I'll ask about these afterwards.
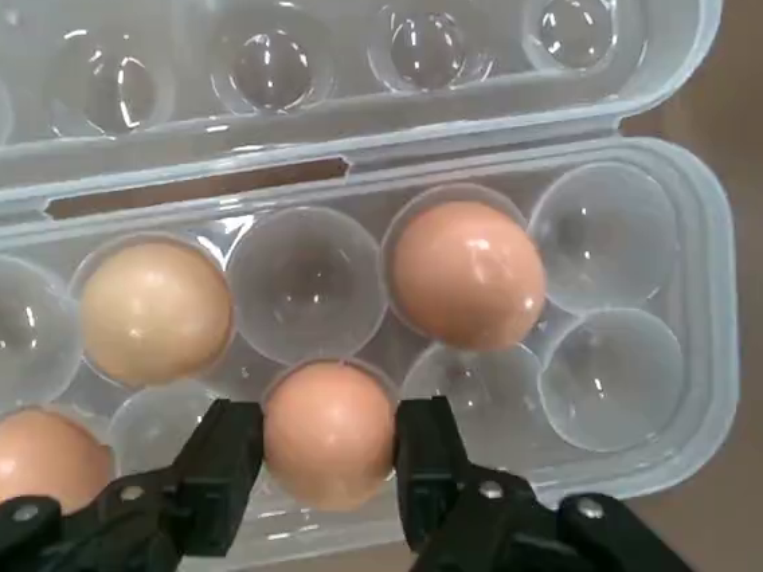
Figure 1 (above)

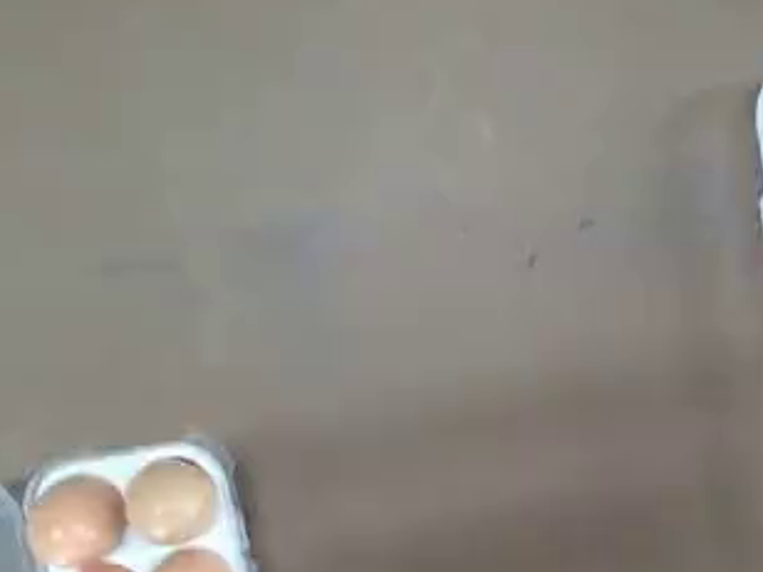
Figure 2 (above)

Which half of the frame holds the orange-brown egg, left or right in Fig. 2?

Left

